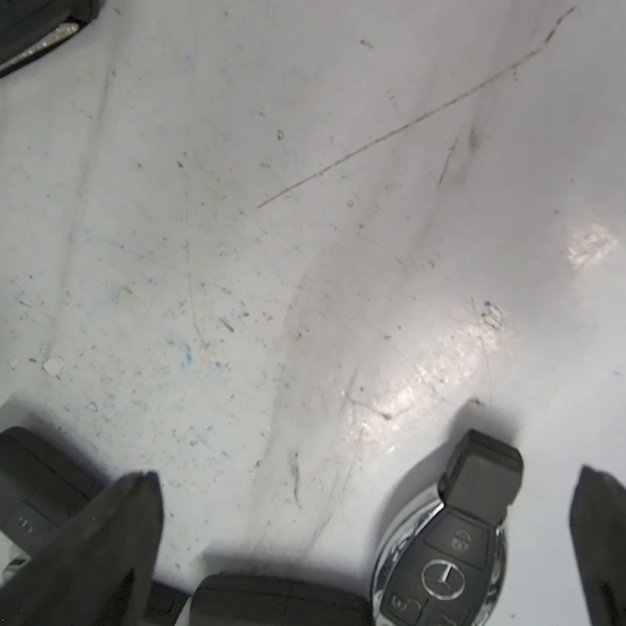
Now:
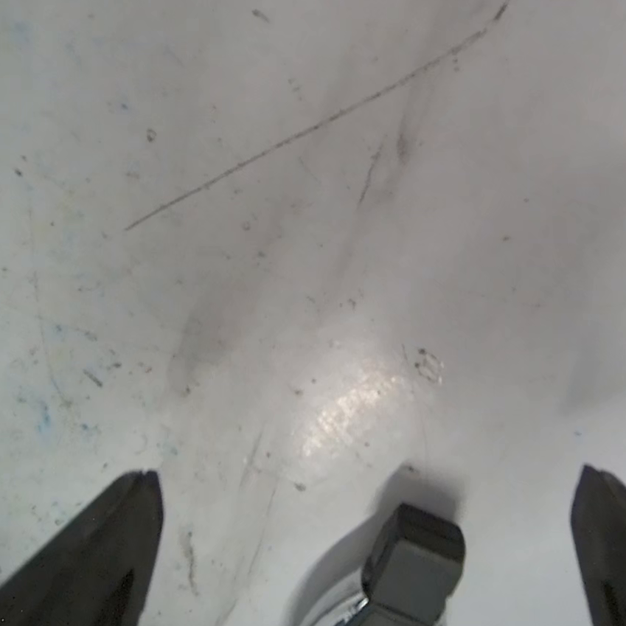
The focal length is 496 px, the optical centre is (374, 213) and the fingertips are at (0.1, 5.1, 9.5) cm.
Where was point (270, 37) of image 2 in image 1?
[372, 59]
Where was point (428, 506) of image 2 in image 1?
[491, 432]
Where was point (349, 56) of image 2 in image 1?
[432, 72]
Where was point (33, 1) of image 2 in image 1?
[198, 37]
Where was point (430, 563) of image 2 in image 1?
[495, 473]
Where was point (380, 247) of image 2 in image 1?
[454, 219]
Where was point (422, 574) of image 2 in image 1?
[489, 482]
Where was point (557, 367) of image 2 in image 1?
[598, 318]
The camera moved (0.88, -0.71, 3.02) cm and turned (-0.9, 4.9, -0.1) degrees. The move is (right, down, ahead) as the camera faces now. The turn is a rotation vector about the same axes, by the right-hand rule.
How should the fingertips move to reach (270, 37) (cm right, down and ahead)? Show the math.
Same point in image 1: (372, 59)
Lens distortion: small
With the camera's turn undone = (372, 59) rotated by (0.9, -4.9, 0.1) degrees = (330, 50)
Parallax in x = 330 - 270 = 60 px
Pixels from centre = 330 - 374 = -44 px
Depth = (focal length · move right - pixels from centre · move ahead) / parallax = (496 · 0.88 - (-44) · 3.02) / 60 = (436.48 - (-132.88)) / 60 = 569.36 / 60 = 9.5 cm
Right of the camera ≈ -2.0 cm
Down from the camera ≈ -3.1 cm
From the fingertips = (right, down, depth) - fingertips = (-2.0, -3.1, 9.5) - (0.1, 5.1, 9.5) = (-2.1, -8.2, 0.0) cm
Between the fingers? no
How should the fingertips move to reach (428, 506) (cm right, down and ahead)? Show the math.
Same point in image 1: (491, 432)
Lens distortion: small
With the camera's turn undone = (491, 432) rotated by (0.9, -4.9, 0.1) degrees = (446, 419)
Parallax in y = 419 - 506 = -87 px
Pixels from centre = 419 - 213 = 206 px
Depth = (focal length · move down - pixels from centre · move ahead) / parallax = (496 · (-0.71) - 206 · 3.02) / (-87) = (-352.16 - 622.12) / (-87) = -974.28 / (-87) = 11.2 cm
Right of the camera ≈ 1.2 cm
Down from the camera ≈ 6.2 cm
From the fingertips = (right, down, depth) - fingertips = (1.2, 6.2, 11.2) - (0.1, 5.1, 9.5) = (1.1, 1.1, 1.7) cm
Between the fingers? maybe
